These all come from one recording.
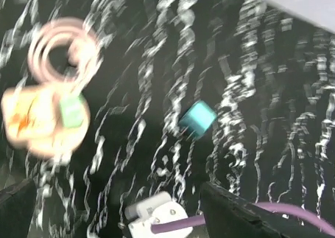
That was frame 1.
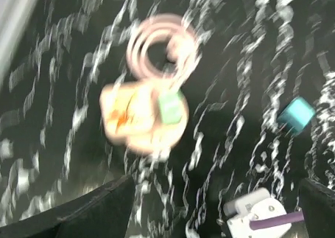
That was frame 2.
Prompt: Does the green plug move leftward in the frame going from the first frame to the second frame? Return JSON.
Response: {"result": "no"}

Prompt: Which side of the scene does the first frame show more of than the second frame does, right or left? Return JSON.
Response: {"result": "right"}

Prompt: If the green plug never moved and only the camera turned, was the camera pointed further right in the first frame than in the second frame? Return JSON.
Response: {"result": "yes"}

